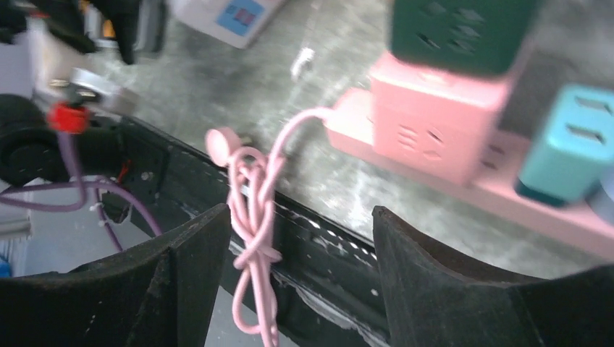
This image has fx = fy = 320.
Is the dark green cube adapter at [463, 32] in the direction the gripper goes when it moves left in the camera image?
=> no
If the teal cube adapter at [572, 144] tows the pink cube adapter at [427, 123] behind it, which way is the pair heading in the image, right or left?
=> right
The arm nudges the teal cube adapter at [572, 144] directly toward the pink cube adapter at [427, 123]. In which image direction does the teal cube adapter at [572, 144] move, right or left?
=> left
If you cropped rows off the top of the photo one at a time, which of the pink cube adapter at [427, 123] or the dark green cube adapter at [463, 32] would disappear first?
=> the dark green cube adapter
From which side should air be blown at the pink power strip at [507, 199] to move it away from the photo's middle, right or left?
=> left
